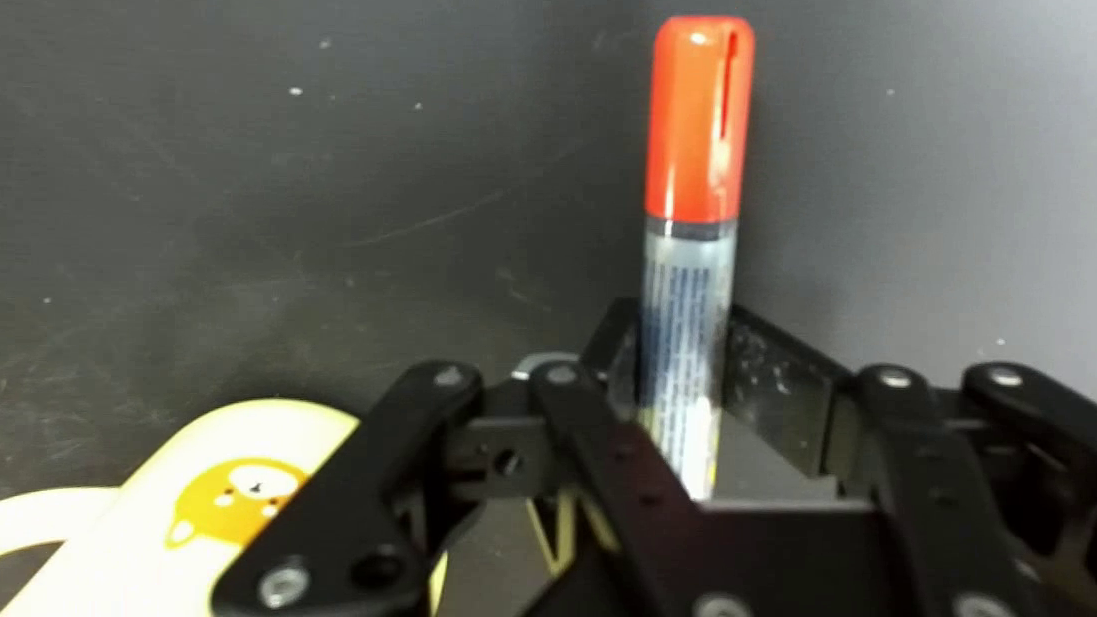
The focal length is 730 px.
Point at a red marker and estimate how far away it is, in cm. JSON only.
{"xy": [689, 267], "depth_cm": 14.5}
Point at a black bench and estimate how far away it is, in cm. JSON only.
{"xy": [152, 196], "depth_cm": 18.2}
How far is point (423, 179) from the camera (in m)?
0.173
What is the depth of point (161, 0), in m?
0.163
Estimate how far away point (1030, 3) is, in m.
0.147
